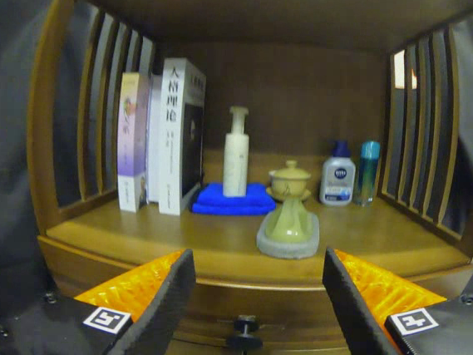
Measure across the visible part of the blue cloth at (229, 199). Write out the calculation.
Actual span ≈ 12.0 cm
Endpoints: (196, 199), (272, 199)
Apparent span = 272 - 196 = 76 px
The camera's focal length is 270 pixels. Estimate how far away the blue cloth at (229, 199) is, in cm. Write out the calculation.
Distance from the camera = focal length · actual span / apparent span = 270 · 12.0 / 76 = 42.6 cm
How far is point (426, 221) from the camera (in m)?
0.37
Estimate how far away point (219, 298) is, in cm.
22.6
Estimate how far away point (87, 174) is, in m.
0.35
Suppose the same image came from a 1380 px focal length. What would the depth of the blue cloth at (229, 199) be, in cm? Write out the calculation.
Distance from the camera = focal length · actual span / apparent span = 1380 · 12.0 / 76 = 217.9 cm
